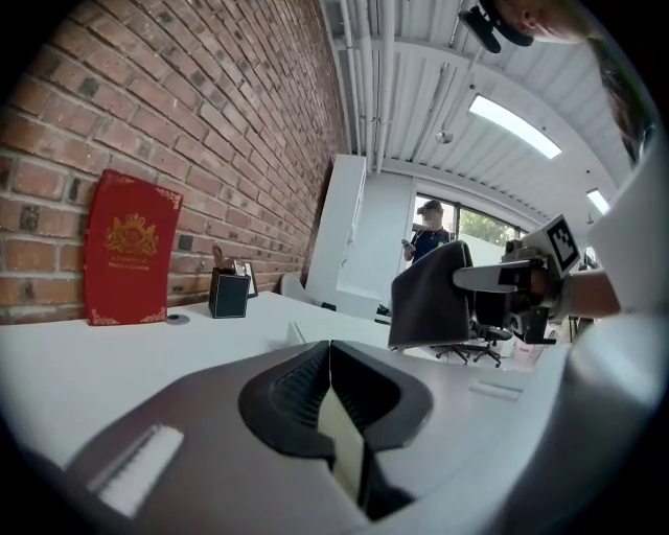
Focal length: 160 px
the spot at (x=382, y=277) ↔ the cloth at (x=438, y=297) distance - 2.41 meters
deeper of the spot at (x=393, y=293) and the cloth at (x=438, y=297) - the spot at (x=393, y=293)
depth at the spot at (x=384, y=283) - 2.46 meters
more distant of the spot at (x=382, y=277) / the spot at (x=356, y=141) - the spot at (x=382, y=277)
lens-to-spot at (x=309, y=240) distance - 1.32 meters
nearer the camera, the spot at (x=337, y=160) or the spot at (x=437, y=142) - the spot at (x=337, y=160)
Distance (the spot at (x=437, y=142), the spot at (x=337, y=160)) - 1.79 meters
